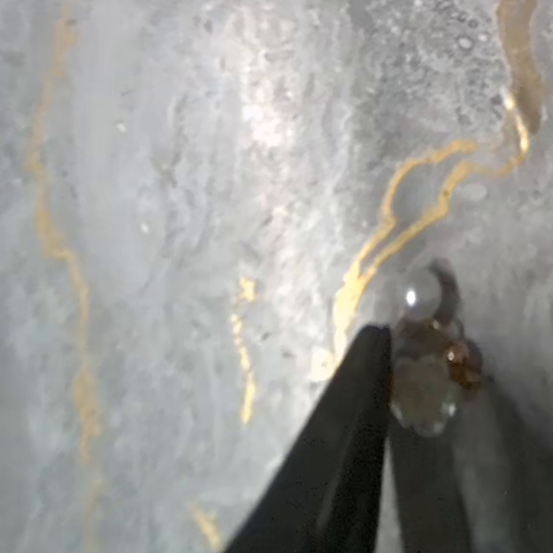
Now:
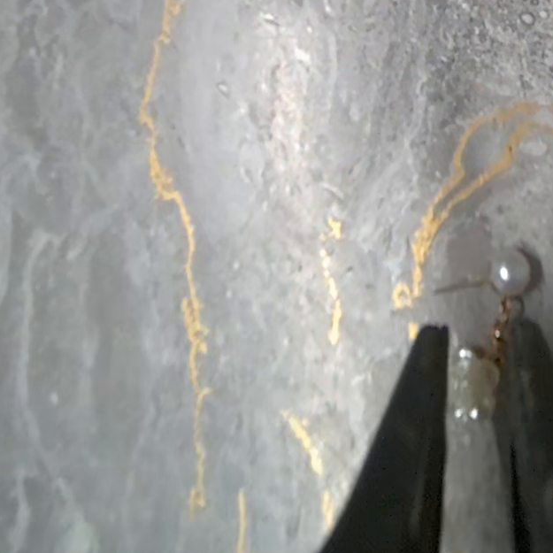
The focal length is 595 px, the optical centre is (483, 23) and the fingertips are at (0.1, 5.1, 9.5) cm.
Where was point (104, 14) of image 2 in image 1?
out of view
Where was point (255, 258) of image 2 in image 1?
[156, 325]
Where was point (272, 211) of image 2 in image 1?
[175, 269]
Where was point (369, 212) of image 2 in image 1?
[287, 269]
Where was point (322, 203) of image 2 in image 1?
[233, 259]
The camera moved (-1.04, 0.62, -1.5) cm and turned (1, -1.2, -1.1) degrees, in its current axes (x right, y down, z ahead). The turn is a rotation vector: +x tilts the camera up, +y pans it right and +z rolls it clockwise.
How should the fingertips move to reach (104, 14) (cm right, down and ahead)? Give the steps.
Match in image 1: out of view, so can't triangulate
Depth ≈ 13.8 cm
Right of the camera = (x - centre x) * depth / focal length = (104 - 483) * 13.8 / 595 = -8.8 cm
Down from the camera = (y - centre y) * depth / focal length = (14 - 23) * 13.8 / 595 = -0.2 cm
From the fingertips = (right, down, depth) - fingertips = (-8.8, -0.2, 13.8) - (0.1, 5.1, 9.5) = (-8.9, -5.3, 4.3) cm
Between the fingers? no
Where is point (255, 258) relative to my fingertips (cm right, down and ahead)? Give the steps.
Match in image 1: (156, 325)
Lens distortion: small
Without the rotation = (156, 325) rotated by (-1, 1.2, 1.1) degrees = (163, 328)
Shift in x = 163 - 255 = -92 px
Pixels from centre = 163 - 483 = -320 px
Depth = (focal length * move right - pixels from centre * move ahead) / shift = (595 * (-1.04) - (-320) * (-1.5)) / (-92) = (-618.8 - 480) / (-92) = -1098.8 / (-92) = 11.9 cm
Right of the camera ≈ -4.6 cm
Down from the camera ≈ 4.4 cm
From the fingertips = (right, down, depth) - fingertips = (-4.6, 4.4, 11.9) - (0.1, 5.1, 9.5) = (-4.7, -0.7, 2.4) cm
Between the fingers? no
